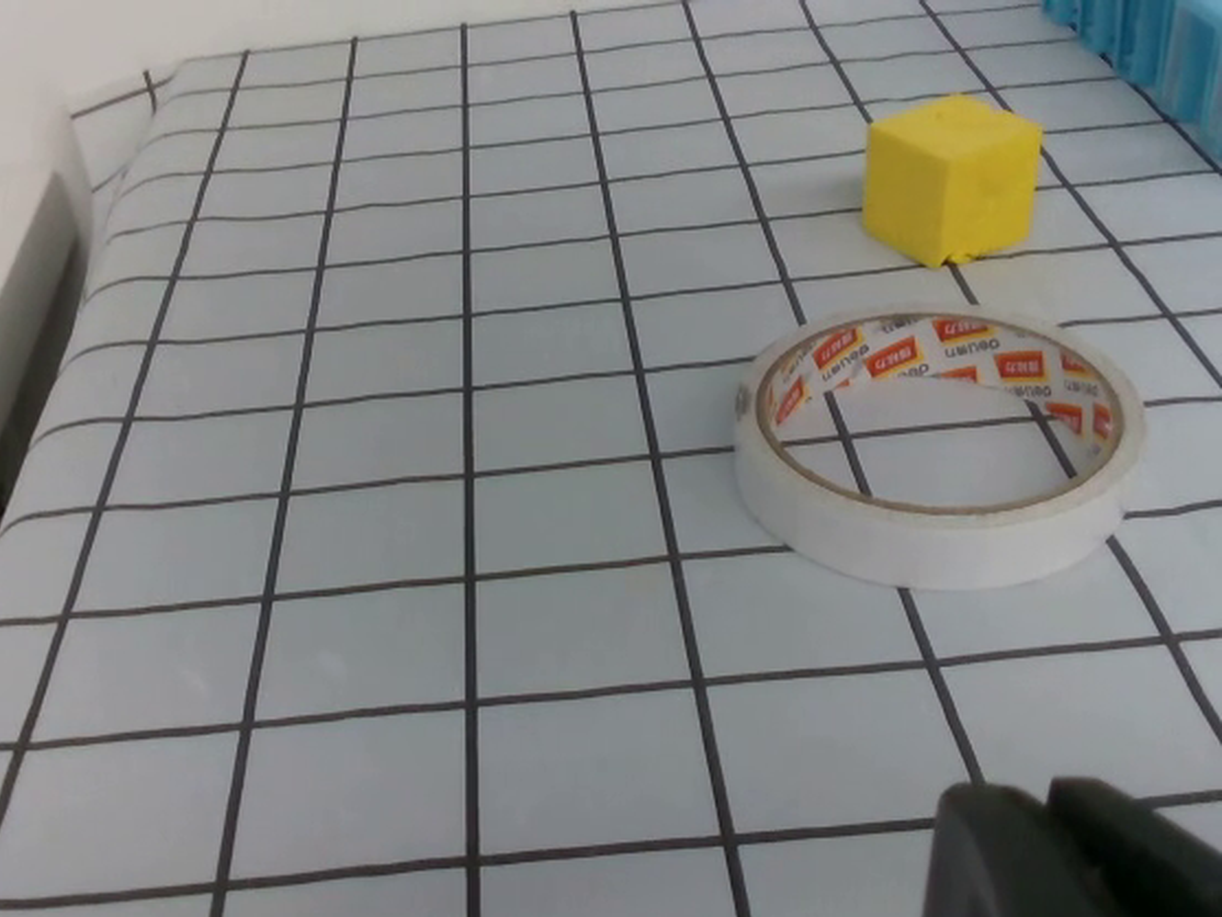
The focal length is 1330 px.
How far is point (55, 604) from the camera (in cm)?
34.0
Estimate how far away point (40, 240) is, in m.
0.620
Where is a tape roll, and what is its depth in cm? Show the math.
Location: (894, 542)
Edges: (735, 436), (1138, 458)
Size in pixels = sqrt((1138 - 735)^2 + (458 - 436)^2) = 404 px
True size ≈ 9.4 cm
Distance from the camera = focal length * true size / size in pixels = 1330 * 9.4 / 404 = 30.9 cm
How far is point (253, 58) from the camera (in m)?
0.645
